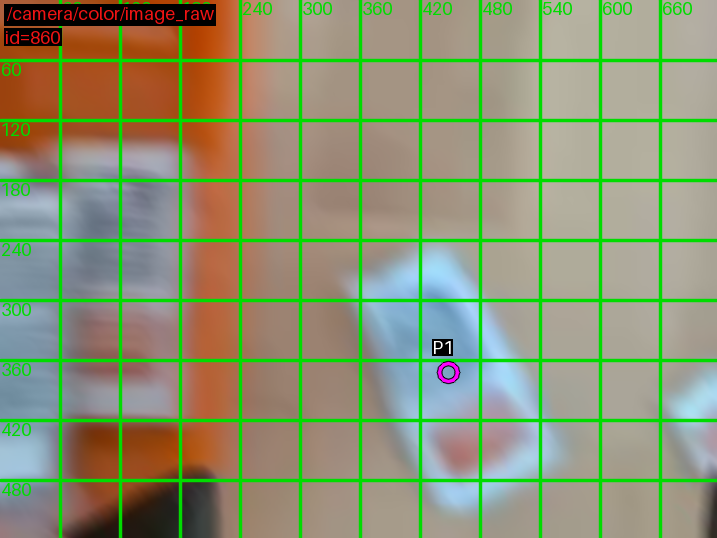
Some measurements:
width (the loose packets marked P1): 34 mm
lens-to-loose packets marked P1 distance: 218 mm
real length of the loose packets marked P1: 63 mm
